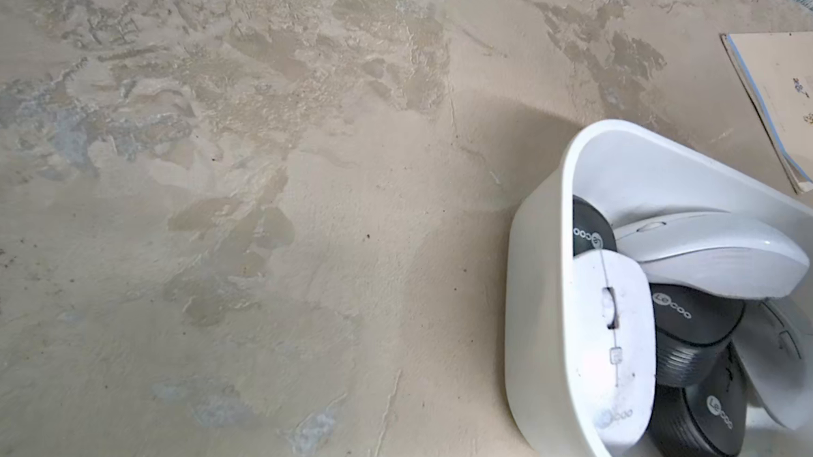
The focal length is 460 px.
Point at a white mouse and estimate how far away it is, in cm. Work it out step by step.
Pixel: (721, 254)
Edge pixels: (704, 290), (719, 212)
Size in the image = sqrt((719 - 704)^2 + (290 - 212)^2) = 79 px
Actual size: about 4.0 cm
Depth = focal length * actual size / size in the image = 460 * 4.0 / 79 = 23.3 cm
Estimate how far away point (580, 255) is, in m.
0.224
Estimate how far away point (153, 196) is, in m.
0.184
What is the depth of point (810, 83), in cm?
50.1
